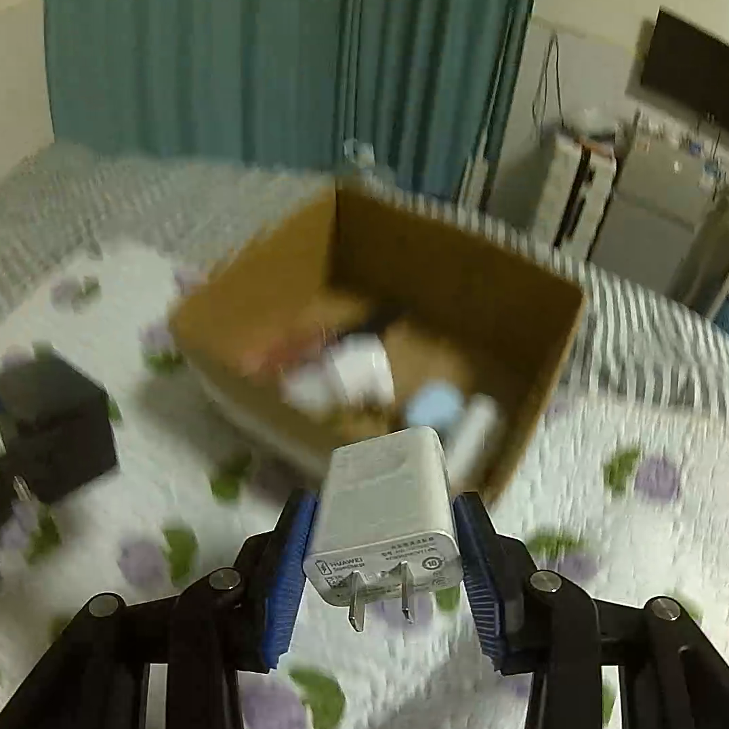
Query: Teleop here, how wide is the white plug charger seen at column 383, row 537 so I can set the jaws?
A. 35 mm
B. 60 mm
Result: A
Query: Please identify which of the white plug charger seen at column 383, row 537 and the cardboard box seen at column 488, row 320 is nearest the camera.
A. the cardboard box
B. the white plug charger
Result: B
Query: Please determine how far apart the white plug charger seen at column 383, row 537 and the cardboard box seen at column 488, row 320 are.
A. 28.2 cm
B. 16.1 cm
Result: A
